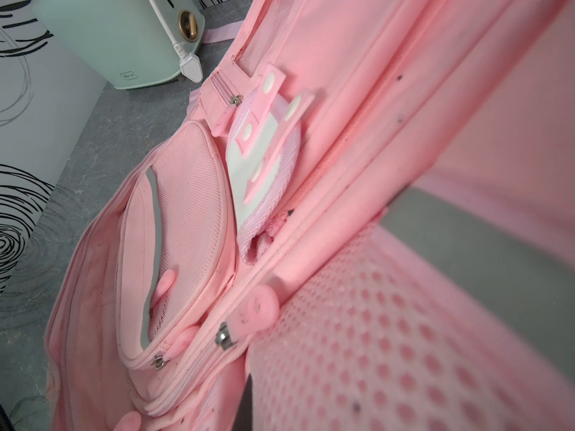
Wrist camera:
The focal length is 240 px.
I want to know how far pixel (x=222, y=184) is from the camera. Around 177 millimeters.
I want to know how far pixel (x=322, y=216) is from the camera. Around 86 millimeters.
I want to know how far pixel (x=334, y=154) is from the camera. Around 113 millimeters.
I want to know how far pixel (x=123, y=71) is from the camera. Around 381 millimeters.
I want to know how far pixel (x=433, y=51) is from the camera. Around 79 millimeters.
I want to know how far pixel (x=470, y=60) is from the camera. Around 72 millimeters.
